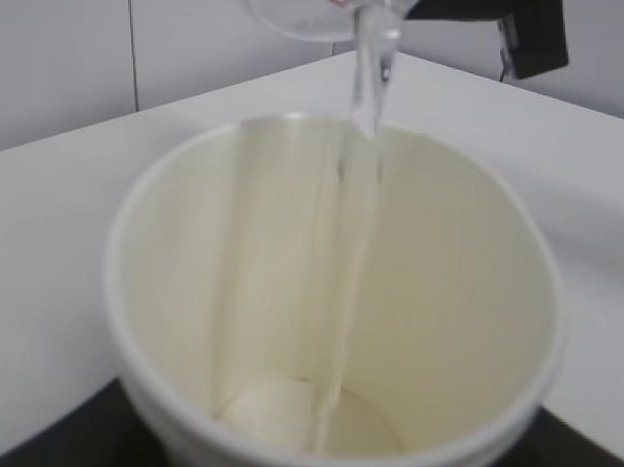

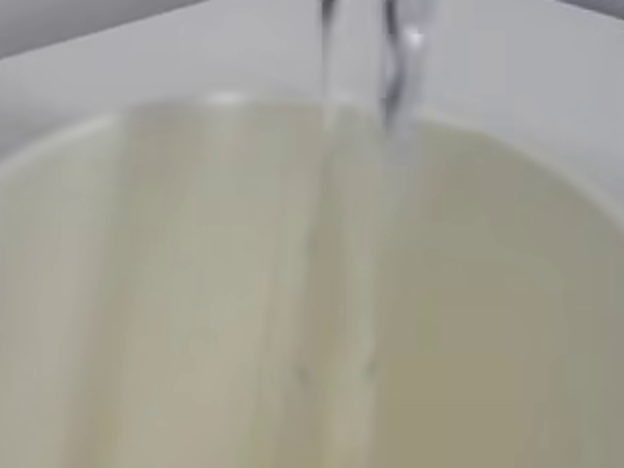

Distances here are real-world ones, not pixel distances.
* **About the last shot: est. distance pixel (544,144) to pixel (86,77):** 0.21 metres
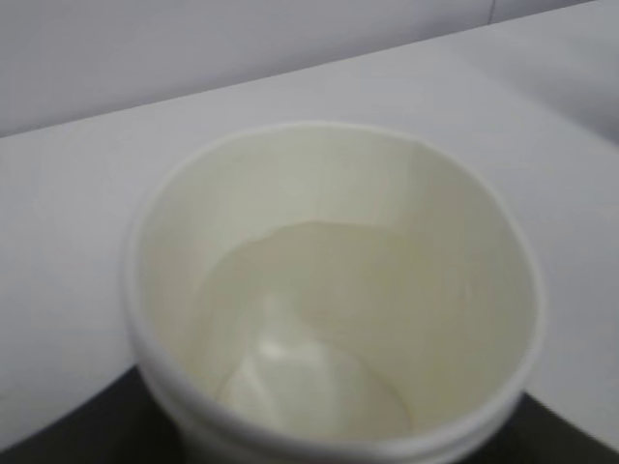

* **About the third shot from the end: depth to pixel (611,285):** 0.30 metres
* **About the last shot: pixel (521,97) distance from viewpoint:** 0.32 metres
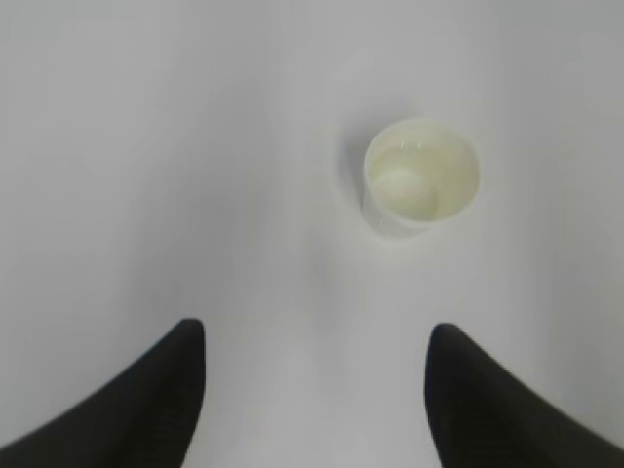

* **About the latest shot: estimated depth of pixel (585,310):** 0.36 metres
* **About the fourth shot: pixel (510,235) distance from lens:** 0.38 metres
